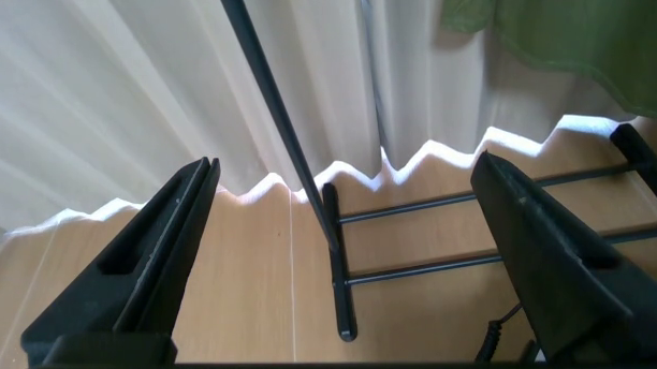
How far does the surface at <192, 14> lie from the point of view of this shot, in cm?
62.0 centimetres
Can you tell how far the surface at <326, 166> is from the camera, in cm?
101.8 centimetres
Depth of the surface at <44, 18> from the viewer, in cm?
60.1 centimetres
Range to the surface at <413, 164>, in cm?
98.5 centimetres
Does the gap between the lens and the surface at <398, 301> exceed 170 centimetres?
no
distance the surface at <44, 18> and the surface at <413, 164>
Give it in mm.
858 millimetres
